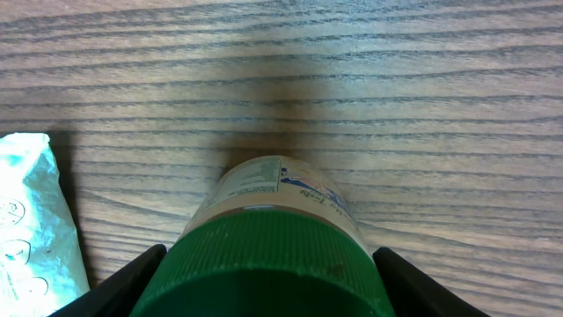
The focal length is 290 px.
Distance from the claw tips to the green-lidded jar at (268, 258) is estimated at 3.6 cm.
